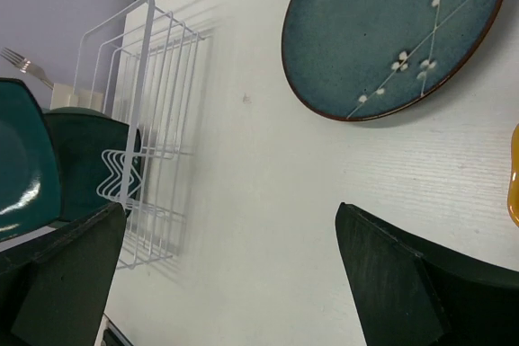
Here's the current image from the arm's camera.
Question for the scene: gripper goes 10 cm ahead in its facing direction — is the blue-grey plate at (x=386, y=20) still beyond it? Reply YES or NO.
YES
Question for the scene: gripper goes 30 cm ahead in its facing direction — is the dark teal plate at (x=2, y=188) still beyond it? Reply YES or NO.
NO
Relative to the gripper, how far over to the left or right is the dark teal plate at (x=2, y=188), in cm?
Left 25.6 cm
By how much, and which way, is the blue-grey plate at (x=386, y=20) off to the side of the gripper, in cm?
Right 14.6 cm
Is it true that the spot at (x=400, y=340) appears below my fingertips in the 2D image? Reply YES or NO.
YES
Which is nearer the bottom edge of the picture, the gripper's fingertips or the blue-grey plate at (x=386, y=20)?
The gripper's fingertips
